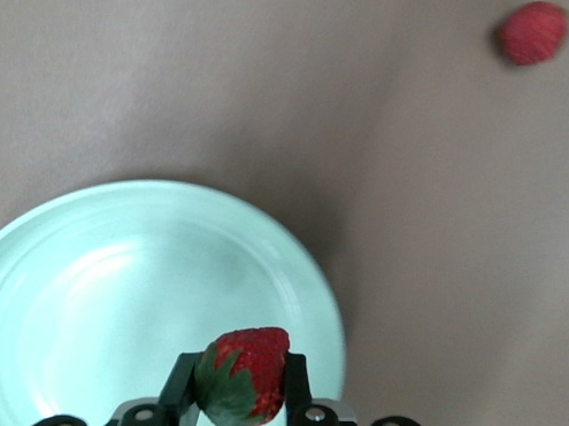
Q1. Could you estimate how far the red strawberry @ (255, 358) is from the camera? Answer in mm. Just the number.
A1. 139

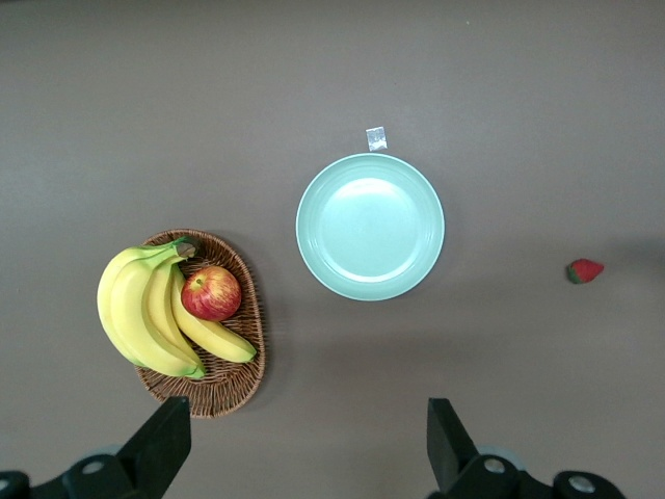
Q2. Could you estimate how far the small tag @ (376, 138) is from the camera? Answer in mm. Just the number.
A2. 545

